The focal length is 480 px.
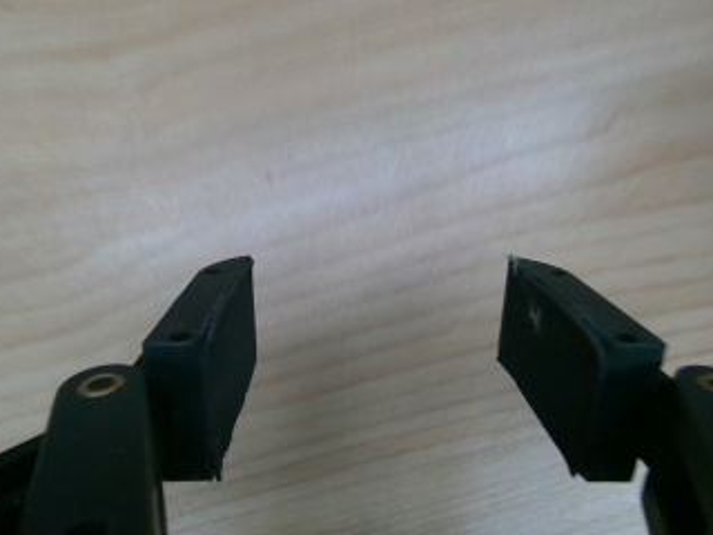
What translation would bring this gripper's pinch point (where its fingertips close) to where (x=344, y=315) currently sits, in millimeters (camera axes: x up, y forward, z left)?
(-6, 21, 8)

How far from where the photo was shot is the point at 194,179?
141 millimetres

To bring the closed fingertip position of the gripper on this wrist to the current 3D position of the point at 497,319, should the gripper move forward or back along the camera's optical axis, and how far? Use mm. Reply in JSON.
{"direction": "forward", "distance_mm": 22}

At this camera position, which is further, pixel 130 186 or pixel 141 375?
pixel 130 186

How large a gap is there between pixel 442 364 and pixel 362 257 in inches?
1.45

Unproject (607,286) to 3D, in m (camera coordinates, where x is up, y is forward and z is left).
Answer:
(-0.005, 0.138, -0.070)

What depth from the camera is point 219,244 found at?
5.41 inches

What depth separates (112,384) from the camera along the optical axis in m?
0.066

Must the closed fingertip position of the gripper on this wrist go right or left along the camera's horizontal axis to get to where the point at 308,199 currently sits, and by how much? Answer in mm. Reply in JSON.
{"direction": "left", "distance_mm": 19}

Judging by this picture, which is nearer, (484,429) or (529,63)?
(484,429)

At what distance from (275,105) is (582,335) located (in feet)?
0.367

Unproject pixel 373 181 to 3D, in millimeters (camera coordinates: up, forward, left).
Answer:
(25, 143, -5)

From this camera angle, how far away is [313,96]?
0.148 metres

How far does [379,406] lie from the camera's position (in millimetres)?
129

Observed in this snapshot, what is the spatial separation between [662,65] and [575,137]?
38mm

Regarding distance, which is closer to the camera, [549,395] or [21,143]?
[549,395]

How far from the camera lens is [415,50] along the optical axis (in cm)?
15.3

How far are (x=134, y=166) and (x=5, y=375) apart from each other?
69 millimetres

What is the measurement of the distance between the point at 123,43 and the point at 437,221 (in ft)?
0.377

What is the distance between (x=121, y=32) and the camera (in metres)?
0.151

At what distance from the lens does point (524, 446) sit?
0.128 metres

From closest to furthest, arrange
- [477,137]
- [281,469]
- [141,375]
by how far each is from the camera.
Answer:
[141,375]
[281,469]
[477,137]

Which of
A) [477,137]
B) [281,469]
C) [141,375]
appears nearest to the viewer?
[141,375]

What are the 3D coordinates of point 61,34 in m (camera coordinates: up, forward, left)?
(0.076, 0.151, 0.096)

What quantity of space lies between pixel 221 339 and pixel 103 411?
0.022m

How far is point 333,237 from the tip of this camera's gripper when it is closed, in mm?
32

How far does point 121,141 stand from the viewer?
0.143m
